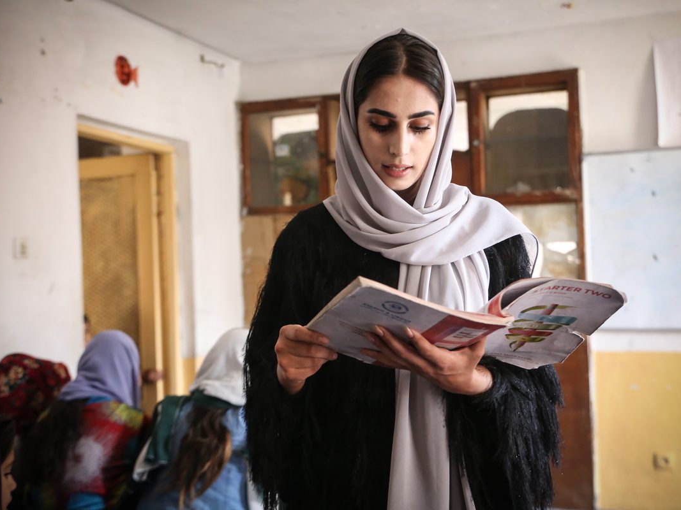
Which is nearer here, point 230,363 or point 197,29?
point 230,363

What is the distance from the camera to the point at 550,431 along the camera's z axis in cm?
108

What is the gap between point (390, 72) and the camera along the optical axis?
1125 millimetres

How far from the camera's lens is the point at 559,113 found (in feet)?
12.3

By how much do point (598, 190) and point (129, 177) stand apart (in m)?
2.64

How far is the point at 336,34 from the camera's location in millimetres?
3771

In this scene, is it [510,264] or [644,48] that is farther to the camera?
[644,48]

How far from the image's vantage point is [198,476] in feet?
6.84

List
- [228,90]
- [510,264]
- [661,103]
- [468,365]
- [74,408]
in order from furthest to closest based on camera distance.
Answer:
[228,90], [661,103], [74,408], [510,264], [468,365]

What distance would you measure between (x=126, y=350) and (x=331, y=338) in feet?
6.39

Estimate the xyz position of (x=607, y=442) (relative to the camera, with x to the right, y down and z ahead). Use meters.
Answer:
(1.45, 1.02, 3.68)

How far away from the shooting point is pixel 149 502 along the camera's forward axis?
215cm

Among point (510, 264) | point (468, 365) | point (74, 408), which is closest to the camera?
point (468, 365)

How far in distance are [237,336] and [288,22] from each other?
190cm

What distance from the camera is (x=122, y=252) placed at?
3.87m

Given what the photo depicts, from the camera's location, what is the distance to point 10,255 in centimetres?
258

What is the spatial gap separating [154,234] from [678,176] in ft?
9.41

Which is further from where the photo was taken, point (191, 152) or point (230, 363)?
point (191, 152)

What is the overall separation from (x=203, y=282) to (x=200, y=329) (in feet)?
0.91

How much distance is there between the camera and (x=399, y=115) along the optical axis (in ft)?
3.66

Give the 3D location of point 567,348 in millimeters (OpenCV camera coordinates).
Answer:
(331, 137, 987)

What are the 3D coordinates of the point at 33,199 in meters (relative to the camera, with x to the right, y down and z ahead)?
(-1.24, -0.22, 2.70)

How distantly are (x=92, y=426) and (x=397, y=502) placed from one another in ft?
4.91
